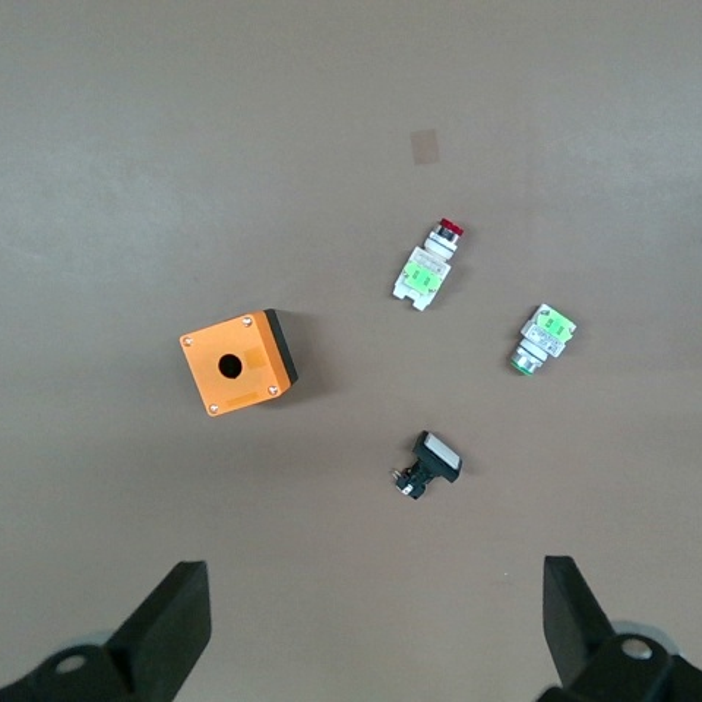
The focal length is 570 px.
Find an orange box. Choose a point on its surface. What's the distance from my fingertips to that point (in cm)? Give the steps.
Where the fingertips would meet: pixel (380, 571), depth ≈ 16.4 cm
Orange box: pixel (240, 359), depth ≈ 49.1 cm
Forward = object depth − fingertip depth = 49.1 − 16.4 = 32.7 cm
Right of the fingertips ≈ -14.1 cm
Down from the fingertips ≈ -6.1 cm
Straight-line distance = √(forward² + right² + down²) = √(32.7² + (-14.1)² + (-6.1)²) = 36.1 cm
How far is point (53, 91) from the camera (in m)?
0.522
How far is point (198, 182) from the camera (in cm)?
53.1
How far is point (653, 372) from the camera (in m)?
0.544
